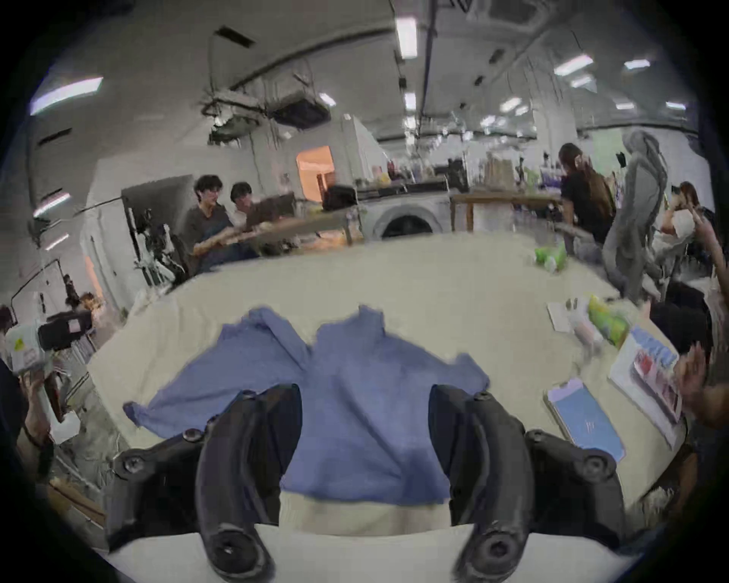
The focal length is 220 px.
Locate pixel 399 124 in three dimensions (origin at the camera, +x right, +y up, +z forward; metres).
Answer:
(1.251, 5.949, 6.140)

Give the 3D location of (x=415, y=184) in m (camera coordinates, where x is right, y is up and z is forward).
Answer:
(0.313, 0.652, 1.189)

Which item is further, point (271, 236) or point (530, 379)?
point (271, 236)

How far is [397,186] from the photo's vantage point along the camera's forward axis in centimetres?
121.4

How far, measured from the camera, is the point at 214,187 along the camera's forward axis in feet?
4.210

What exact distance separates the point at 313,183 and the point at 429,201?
18.598 feet

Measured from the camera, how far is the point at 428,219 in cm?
127.5

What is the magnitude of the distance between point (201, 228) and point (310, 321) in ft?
5.027

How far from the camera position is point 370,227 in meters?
1.365

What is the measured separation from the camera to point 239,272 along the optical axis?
103.3 centimetres

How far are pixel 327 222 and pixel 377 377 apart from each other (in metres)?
1.164

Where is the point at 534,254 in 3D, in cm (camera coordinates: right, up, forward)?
(54.1, 11.7, 54.4)

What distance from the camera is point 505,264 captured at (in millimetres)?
578

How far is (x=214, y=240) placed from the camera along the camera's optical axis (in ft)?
4.336

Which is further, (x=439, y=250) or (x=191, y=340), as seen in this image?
(x=439, y=250)

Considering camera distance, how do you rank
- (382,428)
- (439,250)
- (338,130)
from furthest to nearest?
(338,130) → (439,250) → (382,428)

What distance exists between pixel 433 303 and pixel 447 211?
993mm

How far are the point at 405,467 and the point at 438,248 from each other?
77.9 cm

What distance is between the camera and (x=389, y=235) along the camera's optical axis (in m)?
1.382

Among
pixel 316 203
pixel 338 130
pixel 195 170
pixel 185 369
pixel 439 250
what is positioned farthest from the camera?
pixel 338 130

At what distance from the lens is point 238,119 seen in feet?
11.781

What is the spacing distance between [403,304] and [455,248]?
1.491 ft

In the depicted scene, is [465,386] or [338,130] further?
[338,130]
